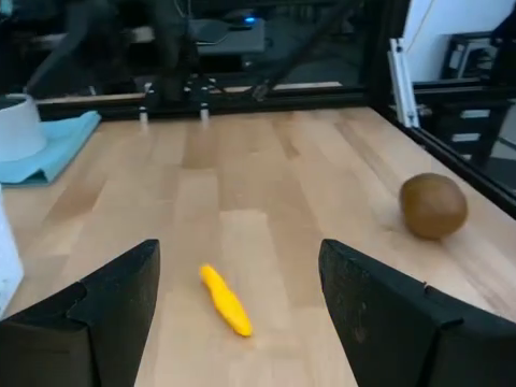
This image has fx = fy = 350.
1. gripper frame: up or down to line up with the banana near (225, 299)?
You'd move down.
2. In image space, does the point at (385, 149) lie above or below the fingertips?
The point at (385, 149) appears above the fingertips in the photo.
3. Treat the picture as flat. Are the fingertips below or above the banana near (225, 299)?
In the picture, the fingertips are above the banana near (225, 299).
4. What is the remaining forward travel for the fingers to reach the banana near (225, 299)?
About 11.4 cm, forward only.
